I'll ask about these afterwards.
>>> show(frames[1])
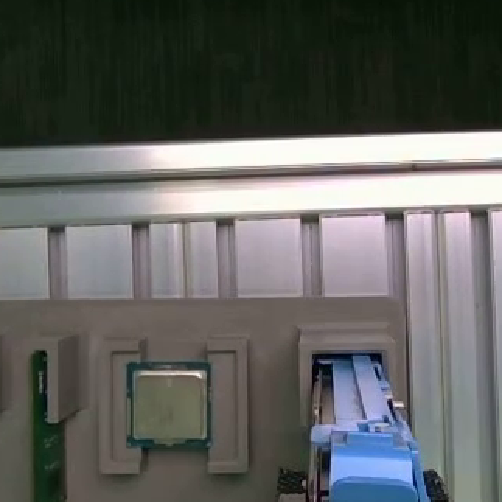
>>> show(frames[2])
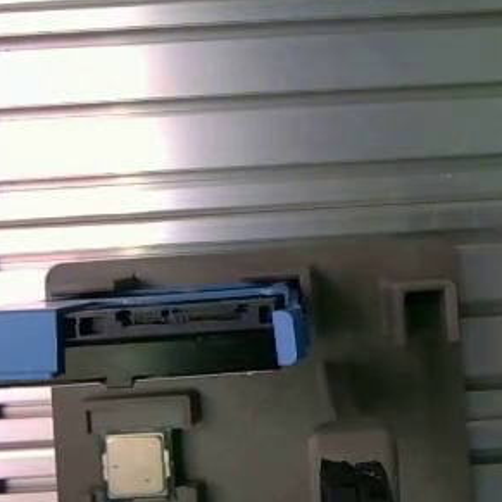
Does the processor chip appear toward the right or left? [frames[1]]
Left.
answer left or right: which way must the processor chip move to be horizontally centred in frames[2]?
Right.
